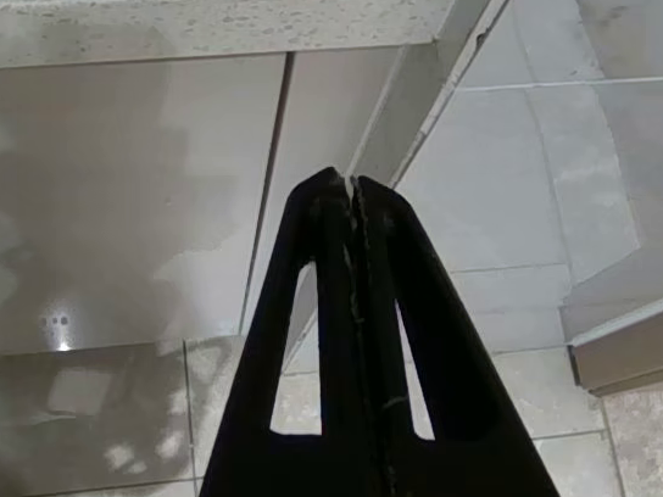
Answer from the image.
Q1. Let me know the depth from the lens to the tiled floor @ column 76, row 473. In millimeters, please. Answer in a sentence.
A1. The tiled floor @ column 76, row 473 sits 1090 mm from the camera.

